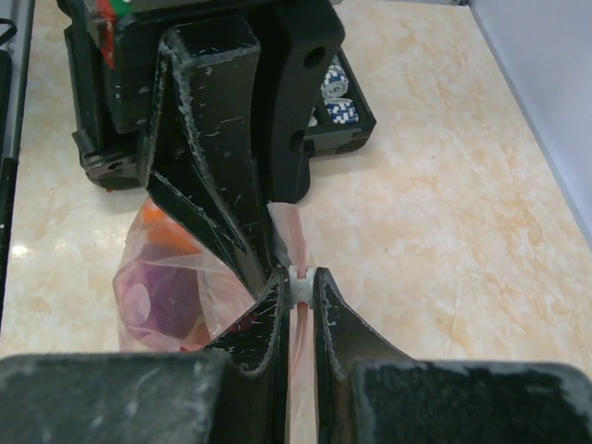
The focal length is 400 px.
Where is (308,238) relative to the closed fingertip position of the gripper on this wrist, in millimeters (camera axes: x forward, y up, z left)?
(320, 3, -11)

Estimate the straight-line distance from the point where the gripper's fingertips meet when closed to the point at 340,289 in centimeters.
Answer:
30.8

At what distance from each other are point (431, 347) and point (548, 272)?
8.12 inches

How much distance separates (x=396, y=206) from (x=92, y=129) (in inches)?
13.98

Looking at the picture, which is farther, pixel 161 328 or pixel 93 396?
pixel 161 328

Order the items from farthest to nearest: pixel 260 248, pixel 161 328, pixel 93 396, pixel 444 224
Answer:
pixel 444 224, pixel 161 328, pixel 260 248, pixel 93 396

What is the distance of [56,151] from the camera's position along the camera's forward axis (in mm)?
463

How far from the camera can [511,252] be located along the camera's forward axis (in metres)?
0.508

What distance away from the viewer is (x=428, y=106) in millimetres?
596

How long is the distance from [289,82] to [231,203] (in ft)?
0.147

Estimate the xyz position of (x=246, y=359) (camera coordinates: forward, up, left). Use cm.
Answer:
(7.2, -2.5, 0.9)

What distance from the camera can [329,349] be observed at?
79 millimetres

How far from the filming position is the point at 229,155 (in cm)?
12.6

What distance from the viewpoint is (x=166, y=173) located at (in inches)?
6.34

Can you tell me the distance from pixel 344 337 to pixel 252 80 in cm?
7.1

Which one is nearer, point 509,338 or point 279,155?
point 279,155

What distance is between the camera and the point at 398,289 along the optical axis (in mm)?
459

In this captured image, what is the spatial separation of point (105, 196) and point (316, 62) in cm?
39.5

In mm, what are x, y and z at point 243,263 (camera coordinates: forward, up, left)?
(169, -17, 22)

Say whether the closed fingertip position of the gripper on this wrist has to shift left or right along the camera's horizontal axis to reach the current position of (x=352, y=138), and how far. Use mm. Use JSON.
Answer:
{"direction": "right", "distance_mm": 68}

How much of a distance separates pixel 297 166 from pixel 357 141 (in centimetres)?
37.5

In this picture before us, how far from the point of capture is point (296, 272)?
140 mm

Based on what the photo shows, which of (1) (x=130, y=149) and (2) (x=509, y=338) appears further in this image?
(2) (x=509, y=338)

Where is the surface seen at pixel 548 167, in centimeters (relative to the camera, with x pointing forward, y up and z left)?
(58.7, 8.3, -38.6)

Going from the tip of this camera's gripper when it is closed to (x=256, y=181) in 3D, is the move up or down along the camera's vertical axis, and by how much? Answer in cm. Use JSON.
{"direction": "up", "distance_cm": 3.6}

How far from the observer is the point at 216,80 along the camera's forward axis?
0.334 feet

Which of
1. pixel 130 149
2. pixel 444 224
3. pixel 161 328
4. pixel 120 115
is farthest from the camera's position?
pixel 444 224
